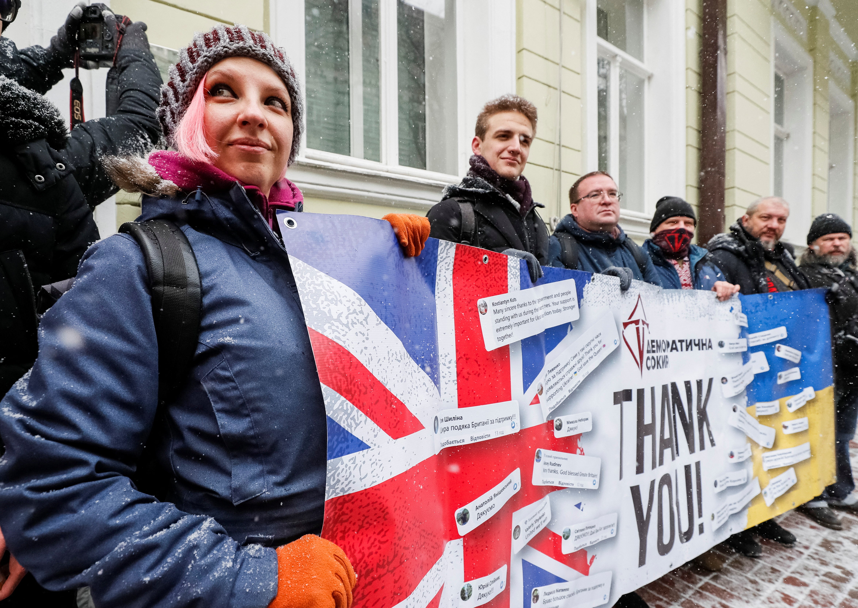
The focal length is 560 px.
how far is the purple scarf seen at [504, 183] from the pink scarf seen at [223, 181] in real life
a) 174cm b) 31cm c) 55cm d) 98cm
d
